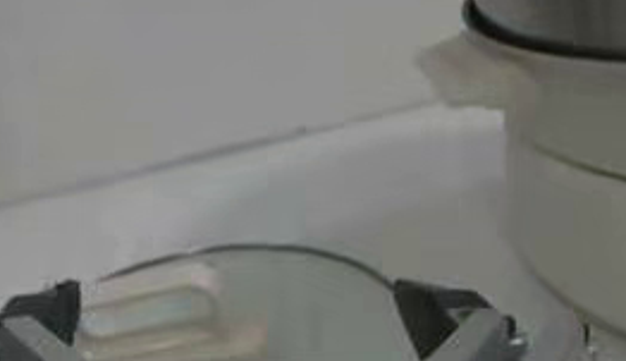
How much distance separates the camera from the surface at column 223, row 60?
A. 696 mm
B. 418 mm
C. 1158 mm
A
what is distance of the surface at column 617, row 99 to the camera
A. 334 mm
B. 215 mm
A
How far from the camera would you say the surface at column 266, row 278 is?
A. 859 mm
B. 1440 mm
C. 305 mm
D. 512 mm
D
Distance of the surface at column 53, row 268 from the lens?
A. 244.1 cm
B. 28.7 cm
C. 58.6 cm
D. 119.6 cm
C
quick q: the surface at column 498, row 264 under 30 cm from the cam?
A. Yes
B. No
B
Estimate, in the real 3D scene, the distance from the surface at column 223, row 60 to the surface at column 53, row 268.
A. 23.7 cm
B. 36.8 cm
A
